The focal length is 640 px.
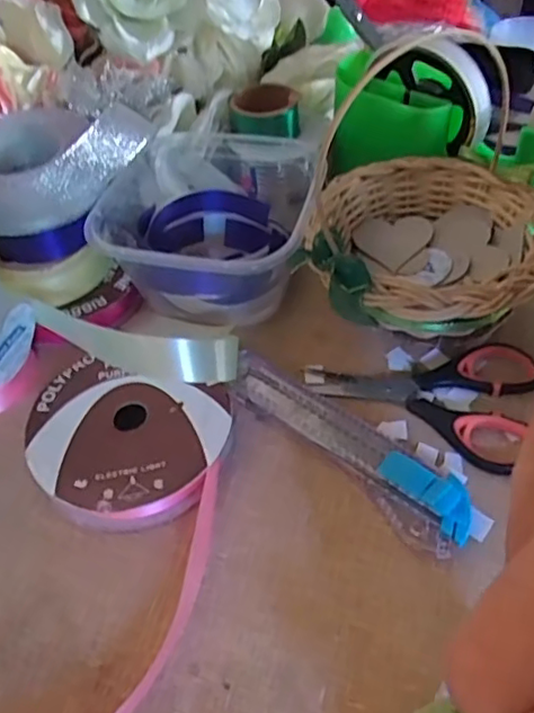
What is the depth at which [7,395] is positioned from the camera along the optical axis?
34.3 cm

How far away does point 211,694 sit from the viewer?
244mm

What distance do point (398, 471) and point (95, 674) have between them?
0.14m

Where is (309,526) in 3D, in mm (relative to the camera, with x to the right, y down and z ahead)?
(18, 73, 284)

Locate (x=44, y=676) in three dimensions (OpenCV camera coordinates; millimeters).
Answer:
(-84, 119, 250)

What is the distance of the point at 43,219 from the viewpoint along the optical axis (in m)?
0.33

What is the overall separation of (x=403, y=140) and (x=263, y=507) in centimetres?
24.7

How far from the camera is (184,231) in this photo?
0.41 m

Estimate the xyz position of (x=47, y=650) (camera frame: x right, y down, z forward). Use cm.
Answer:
(-8.5, 11.3, 25.6)

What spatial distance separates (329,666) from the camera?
248mm

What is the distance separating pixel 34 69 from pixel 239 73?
0.15 metres

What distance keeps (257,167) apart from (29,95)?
15.2cm

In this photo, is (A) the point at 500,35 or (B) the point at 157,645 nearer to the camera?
(B) the point at 157,645

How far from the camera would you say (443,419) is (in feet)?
1.01

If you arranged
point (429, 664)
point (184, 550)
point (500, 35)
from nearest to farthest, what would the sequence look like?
point (429, 664), point (184, 550), point (500, 35)

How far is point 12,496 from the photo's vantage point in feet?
0.98

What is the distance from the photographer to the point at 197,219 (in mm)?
394

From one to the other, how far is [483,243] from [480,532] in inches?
6.23

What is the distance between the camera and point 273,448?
312mm

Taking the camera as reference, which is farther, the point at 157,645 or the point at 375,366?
the point at 375,366

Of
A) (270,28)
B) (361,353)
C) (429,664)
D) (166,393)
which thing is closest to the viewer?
(429,664)

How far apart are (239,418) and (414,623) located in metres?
0.12
